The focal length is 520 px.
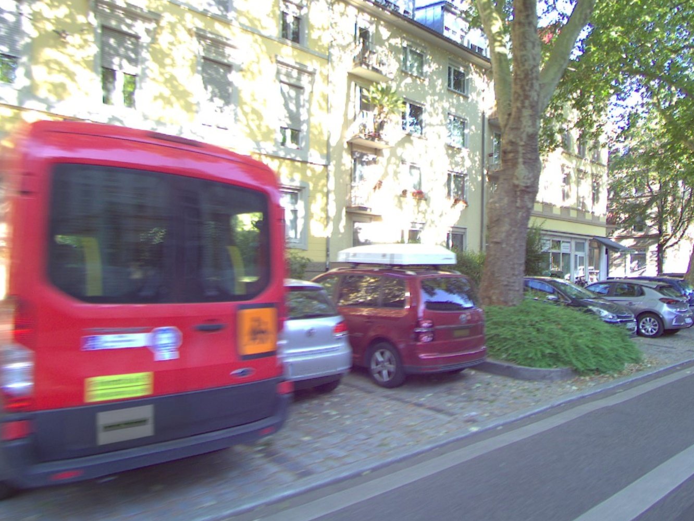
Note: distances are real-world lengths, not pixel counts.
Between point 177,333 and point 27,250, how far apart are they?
0.99 m

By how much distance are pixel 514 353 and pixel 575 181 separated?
30.3 m

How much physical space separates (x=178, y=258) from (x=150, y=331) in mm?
500

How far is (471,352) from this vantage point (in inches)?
284

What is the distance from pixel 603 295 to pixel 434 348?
7.66m

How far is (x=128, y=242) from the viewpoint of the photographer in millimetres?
3307

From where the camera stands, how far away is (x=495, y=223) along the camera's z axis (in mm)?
10274

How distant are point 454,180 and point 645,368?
18.9 metres

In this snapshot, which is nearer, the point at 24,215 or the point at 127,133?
the point at 24,215

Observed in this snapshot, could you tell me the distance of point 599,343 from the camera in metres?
8.59

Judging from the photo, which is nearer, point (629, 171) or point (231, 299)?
point (231, 299)

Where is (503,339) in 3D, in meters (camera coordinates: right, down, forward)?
(2.70, 1.31, 8.86)

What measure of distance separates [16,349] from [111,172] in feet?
3.67

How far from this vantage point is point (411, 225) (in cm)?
2446

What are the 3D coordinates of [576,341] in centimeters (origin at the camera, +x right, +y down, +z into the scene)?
(380, 129, 849)

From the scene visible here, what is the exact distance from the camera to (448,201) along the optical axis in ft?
85.5

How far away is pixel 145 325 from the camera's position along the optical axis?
3290 mm

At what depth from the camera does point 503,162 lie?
1033 cm

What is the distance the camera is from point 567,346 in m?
8.23

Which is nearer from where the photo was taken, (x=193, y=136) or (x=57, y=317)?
(x=57, y=317)

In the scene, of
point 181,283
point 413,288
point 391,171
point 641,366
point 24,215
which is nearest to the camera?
point 24,215

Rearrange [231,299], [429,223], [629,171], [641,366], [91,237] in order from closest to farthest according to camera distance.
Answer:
1. [91,237]
2. [231,299]
3. [641,366]
4. [429,223]
5. [629,171]

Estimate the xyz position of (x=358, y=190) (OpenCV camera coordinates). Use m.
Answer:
(0.47, -2.74, 21.22)
